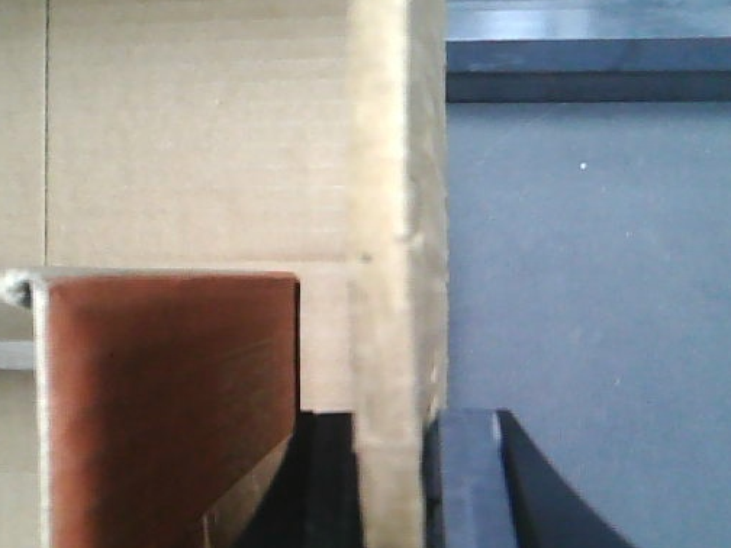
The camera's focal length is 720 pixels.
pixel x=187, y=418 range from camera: 128mm
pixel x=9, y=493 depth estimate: 269mm
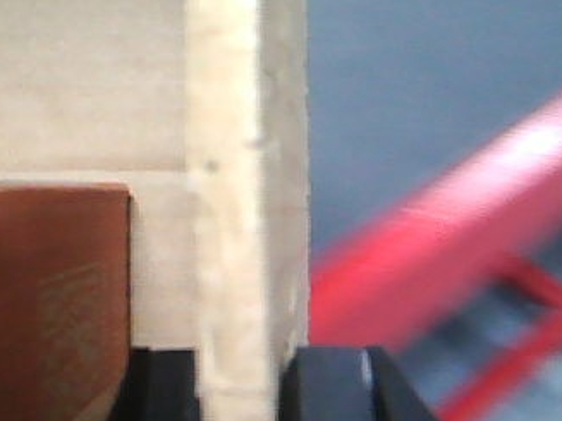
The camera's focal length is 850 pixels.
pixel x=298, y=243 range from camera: 128mm
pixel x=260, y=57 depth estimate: 85mm
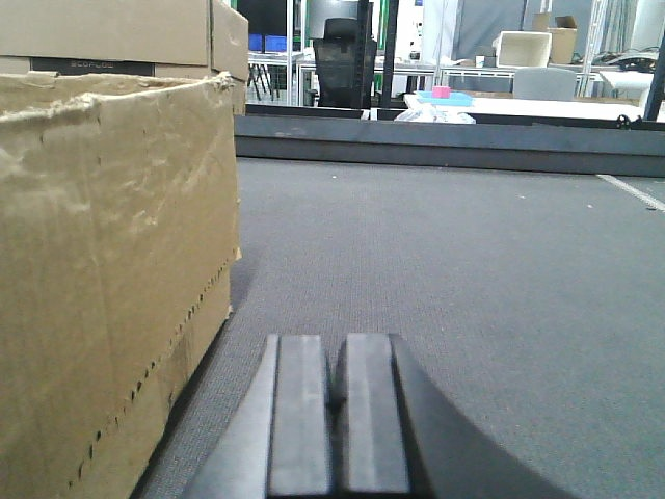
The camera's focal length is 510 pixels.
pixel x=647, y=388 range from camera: 360mm
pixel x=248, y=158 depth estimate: 1207mm
